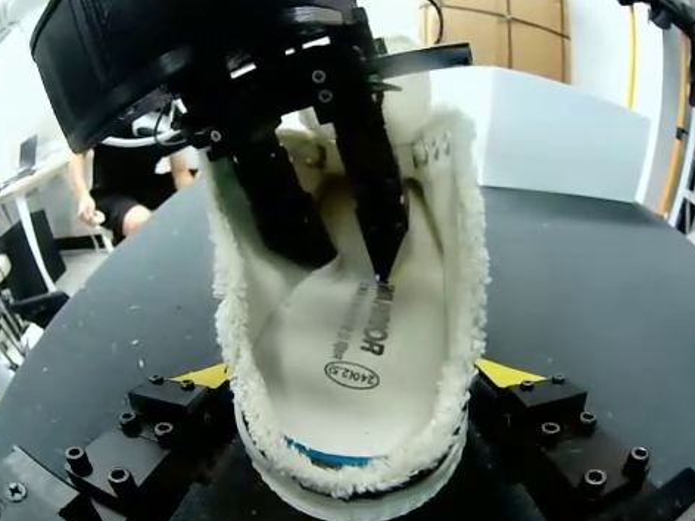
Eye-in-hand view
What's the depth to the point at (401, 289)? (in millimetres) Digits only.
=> 128
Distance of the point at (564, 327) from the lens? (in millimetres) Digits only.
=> 140
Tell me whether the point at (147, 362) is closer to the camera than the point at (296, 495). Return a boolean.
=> False
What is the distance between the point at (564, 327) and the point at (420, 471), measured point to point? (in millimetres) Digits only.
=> 130
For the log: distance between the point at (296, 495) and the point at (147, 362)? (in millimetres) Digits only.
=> 108
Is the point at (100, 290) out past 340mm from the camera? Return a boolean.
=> False
